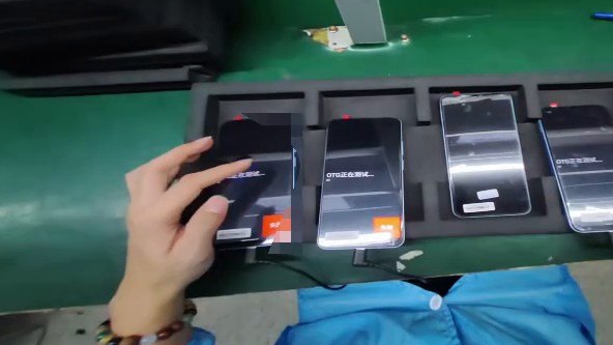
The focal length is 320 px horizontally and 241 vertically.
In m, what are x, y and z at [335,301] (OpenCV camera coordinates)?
(0.047, 0.241, 0.498)

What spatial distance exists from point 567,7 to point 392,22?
0.727 ft

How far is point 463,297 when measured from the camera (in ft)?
1.249

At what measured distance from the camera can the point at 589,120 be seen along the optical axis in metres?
0.265

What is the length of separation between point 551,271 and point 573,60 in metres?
0.411

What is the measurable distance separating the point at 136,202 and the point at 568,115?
1.386 ft

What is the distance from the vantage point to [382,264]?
1.087 ft

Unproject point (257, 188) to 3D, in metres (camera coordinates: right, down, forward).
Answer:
(-0.047, 0.021, 0.387)

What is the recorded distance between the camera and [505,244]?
28.6 centimetres

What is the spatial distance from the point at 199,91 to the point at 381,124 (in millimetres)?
196

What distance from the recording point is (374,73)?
36.4 centimetres

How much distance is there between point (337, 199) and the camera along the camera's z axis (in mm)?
341

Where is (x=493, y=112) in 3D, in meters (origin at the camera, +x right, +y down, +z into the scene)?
(0.191, -0.083, 0.294)

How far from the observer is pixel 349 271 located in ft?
1.141

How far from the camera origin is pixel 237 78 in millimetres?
414

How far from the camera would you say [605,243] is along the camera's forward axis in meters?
0.255

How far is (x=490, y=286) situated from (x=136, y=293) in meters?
0.374
